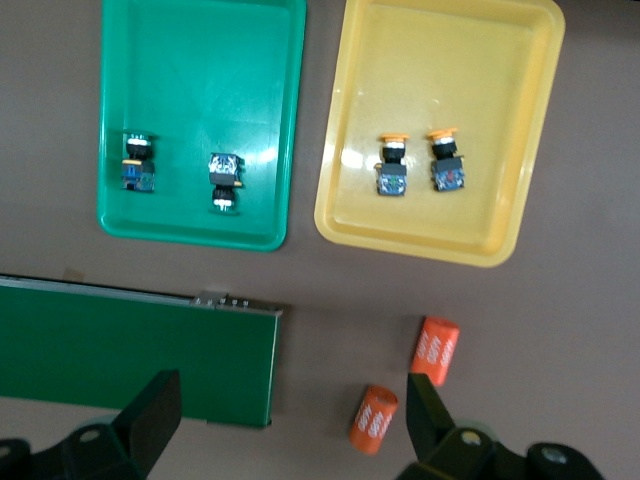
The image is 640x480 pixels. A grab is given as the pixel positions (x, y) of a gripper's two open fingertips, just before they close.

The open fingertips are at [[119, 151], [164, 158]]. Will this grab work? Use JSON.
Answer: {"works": true}

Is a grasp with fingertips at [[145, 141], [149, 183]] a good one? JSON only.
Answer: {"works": false, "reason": "too_narrow"}

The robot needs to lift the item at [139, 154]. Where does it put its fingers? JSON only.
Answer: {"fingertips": [[141, 195], [142, 129]]}

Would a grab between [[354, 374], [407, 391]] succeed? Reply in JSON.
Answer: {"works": false, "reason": "slips"}

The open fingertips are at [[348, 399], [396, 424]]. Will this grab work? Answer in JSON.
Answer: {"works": true}

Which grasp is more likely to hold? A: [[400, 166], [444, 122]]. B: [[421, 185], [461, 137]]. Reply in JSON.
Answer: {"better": "B", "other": "slips"}

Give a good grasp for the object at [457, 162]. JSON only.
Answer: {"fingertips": [[423, 163], [466, 158]]}

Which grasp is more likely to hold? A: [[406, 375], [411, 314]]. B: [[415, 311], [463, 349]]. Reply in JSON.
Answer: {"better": "B", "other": "slips"}

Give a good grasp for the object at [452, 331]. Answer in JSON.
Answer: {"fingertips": [[429, 377], [436, 315]]}

